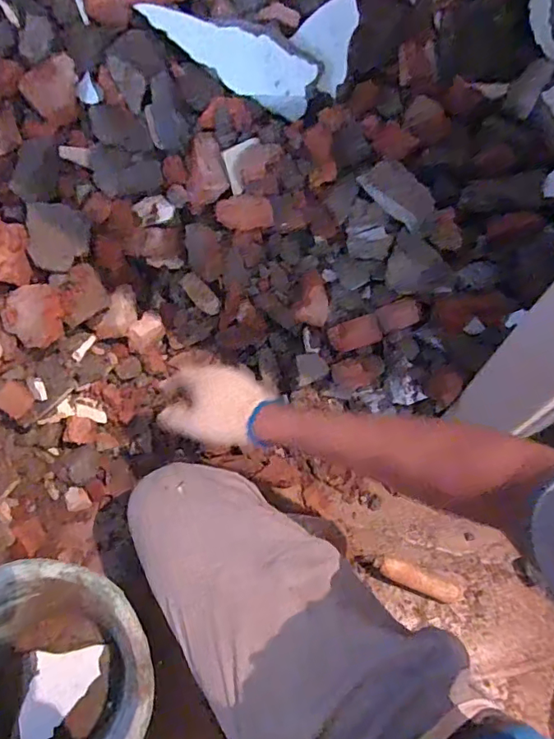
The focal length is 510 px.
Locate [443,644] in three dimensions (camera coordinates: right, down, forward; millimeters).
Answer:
(151, 250, 454)

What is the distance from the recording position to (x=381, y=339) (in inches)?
30.92

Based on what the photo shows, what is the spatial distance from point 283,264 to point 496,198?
12.68 inches

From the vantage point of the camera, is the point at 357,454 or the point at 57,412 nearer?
the point at 357,454

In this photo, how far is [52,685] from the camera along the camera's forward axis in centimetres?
61.3

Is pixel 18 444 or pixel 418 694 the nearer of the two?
pixel 418 694

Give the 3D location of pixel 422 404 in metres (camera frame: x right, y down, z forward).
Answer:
(0.225, 0.056, 0.803)

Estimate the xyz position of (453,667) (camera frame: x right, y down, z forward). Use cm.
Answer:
(15.9, 26.9, 45.0)

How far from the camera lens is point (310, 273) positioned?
79.2 centimetres

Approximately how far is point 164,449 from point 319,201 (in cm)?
44.8

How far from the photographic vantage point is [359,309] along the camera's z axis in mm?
800

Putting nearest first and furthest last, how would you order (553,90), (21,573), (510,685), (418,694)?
1. (418,694)
2. (21,573)
3. (510,685)
4. (553,90)

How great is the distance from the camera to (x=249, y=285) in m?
0.79

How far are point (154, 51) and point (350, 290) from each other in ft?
1.37

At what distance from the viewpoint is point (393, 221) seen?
0.75 metres

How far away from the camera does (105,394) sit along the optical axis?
0.81 metres

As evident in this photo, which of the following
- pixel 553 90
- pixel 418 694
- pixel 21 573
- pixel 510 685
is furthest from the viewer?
pixel 553 90

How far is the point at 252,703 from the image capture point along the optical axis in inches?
17.50

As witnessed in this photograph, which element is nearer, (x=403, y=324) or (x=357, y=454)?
(x=357, y=454)

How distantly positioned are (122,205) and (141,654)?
0.59 m

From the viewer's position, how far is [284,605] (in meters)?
0.47

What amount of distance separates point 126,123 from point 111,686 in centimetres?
76.5

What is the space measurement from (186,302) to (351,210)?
28.2 cm
